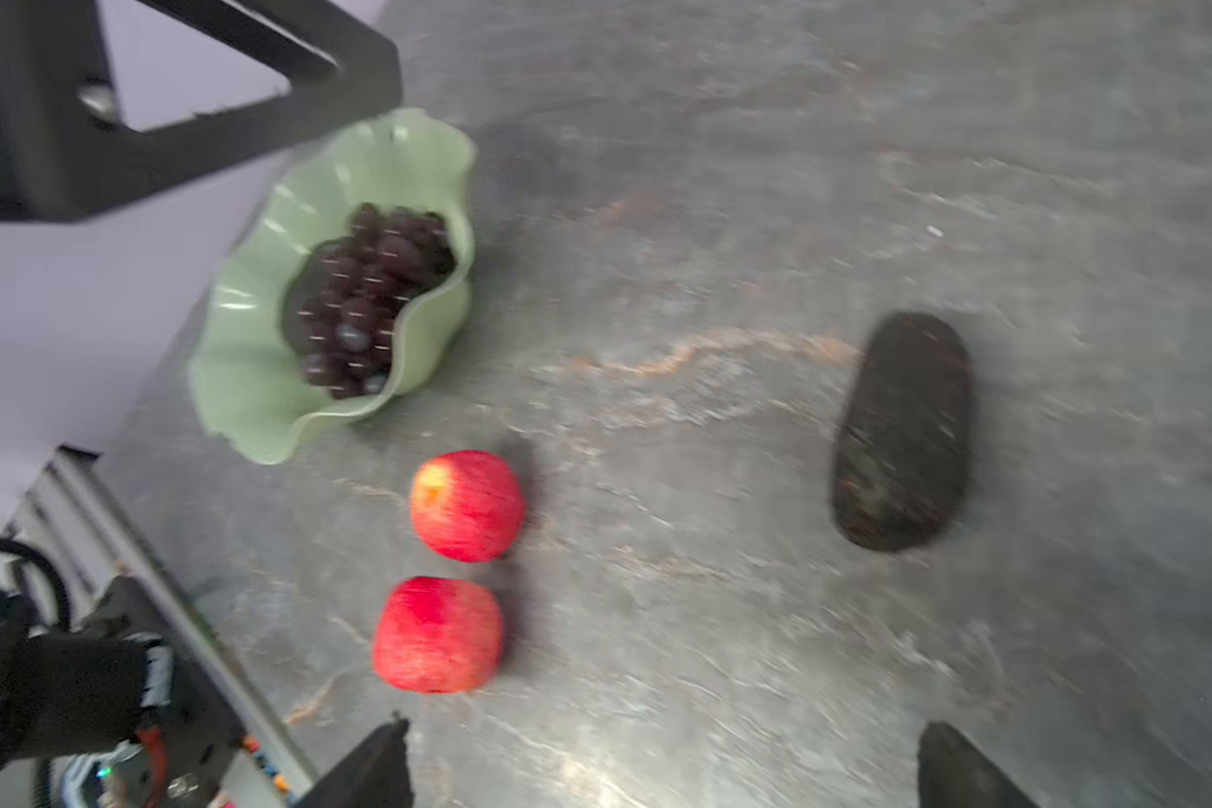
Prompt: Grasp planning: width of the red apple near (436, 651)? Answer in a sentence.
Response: To fit around the red apple near (436, 651), the fingers should spread 5.4 cm.

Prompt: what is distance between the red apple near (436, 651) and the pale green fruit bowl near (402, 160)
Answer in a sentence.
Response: The vector from the red apple near (436, 651) to the pale green fruit bowl near (402, 160) has a length of 31.2 cm.

